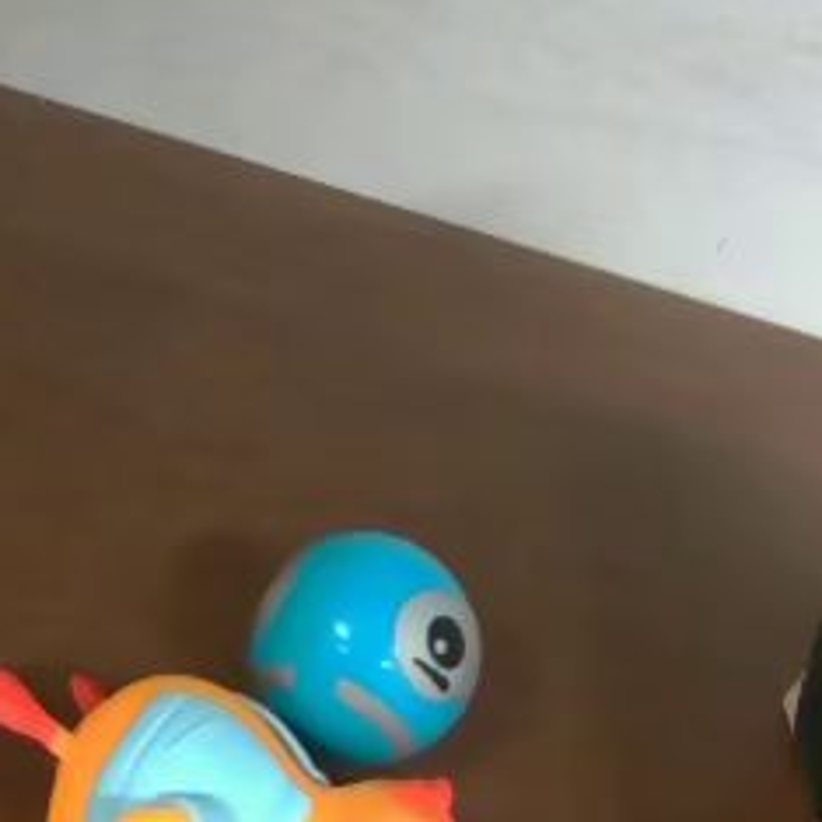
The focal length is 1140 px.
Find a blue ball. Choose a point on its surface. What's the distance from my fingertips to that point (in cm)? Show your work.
Where the fingertips would meet: pixel (263, 684), depth ≈ 9.5 cm
Blue ball: pixel (365, 627), depth ≈ 27.2 cm
Forward = object depth - fingertip depth = 27.2 - 9.5 = 17.7 cm
Right of the fingertips ≈ 2.3 cm
Down from the fingertips ≈ 4.9 cm
Distance = √(forward² + right² + down²) = √(17.7² + 2.3² + 4.9²) = 18.5 cm
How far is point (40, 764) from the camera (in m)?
0.278
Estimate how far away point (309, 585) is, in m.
0.281
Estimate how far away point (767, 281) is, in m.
0.604
